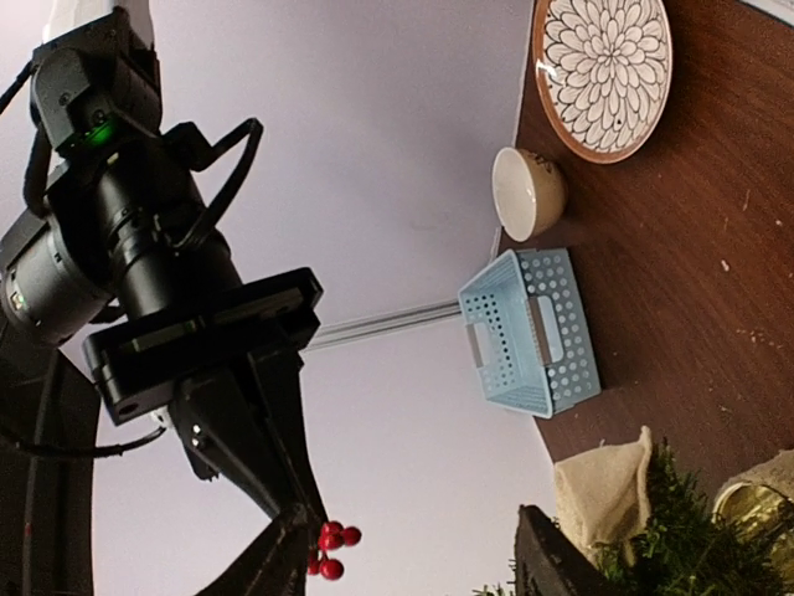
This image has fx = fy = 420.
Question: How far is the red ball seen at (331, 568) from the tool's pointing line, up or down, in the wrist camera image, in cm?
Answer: 4.8 cm down

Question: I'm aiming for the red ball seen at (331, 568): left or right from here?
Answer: Left

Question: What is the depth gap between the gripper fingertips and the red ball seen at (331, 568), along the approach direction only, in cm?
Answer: Roughly 1.5 cm

